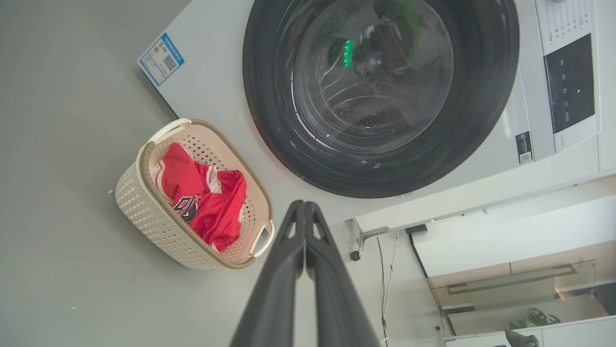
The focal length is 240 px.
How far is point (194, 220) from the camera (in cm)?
44.1
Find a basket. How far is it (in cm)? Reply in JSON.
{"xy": [144, 205], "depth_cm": 36.0}
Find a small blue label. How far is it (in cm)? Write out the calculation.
Pixel: (161, 60)
Opposite edges: (150, 47), (173, 72)
Size in the image = sqrt((173 - 150)**2 + (72 - 47)**2) = 34 px
Real size ~ 7.2 cm
Distance from the camera = focal length * real size / size in the image = 240 * 7.2 / 34 = 50.8 cm
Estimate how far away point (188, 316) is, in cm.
45.4
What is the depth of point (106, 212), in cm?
38.5
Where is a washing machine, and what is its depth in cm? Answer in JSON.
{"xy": [379, 100], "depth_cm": 50.7}
